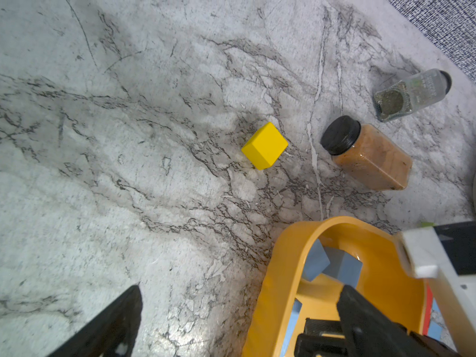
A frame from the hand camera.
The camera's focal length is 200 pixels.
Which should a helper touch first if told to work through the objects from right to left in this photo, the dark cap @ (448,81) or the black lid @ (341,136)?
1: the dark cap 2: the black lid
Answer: 1: the dark cap
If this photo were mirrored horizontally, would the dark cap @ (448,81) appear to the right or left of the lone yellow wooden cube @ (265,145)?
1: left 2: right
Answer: 1: left
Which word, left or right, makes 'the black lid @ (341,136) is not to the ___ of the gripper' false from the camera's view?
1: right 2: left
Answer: 1: right
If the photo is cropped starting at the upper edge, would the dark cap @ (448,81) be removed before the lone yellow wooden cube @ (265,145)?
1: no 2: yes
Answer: 2: yes
